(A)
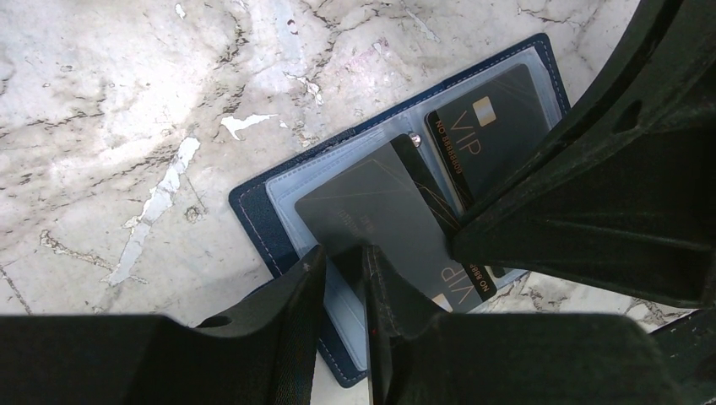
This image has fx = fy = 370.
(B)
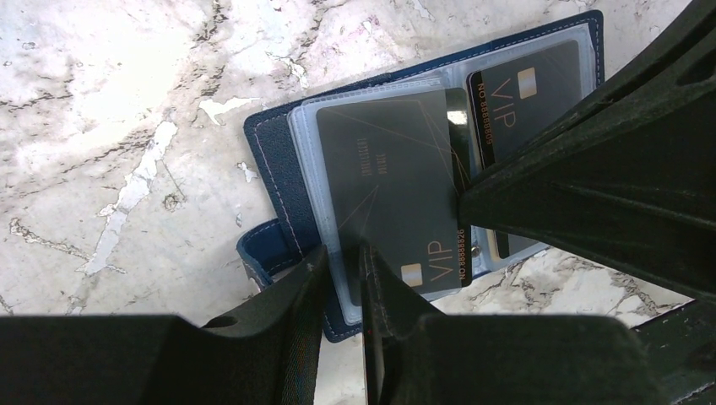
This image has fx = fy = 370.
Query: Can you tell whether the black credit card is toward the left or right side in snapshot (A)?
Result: right
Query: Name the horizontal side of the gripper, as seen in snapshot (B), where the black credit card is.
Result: right
